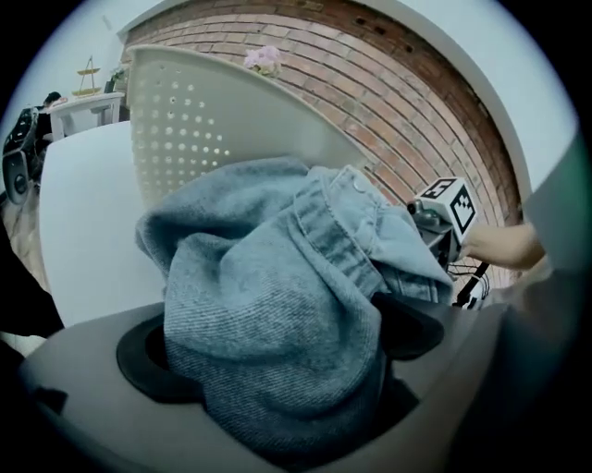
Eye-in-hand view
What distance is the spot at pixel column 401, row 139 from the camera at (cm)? 35.8 centimetres
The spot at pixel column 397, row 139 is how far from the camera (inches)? 14.4 inches
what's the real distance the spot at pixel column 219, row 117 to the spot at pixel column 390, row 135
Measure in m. 0.537 metres
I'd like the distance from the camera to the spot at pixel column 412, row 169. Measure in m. 0.398 metres
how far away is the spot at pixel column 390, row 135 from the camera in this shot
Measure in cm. 36.5 centimetres
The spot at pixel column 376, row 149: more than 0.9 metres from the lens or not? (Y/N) N
